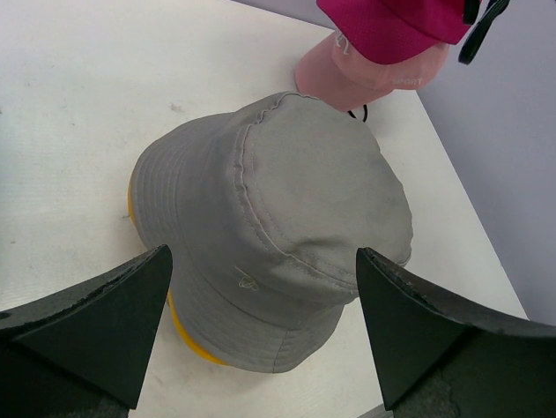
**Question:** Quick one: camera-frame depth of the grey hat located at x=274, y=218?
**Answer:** 7.8 in.

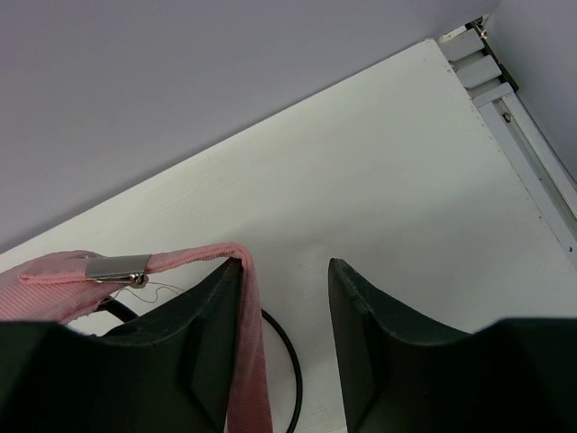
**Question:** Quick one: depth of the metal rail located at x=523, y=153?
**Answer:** 11.6 in.

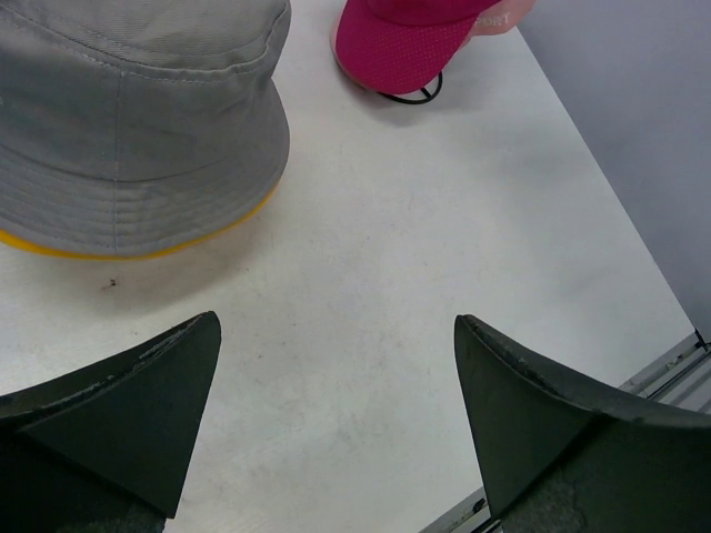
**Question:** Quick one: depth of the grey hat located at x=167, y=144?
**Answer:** 9.1 in.

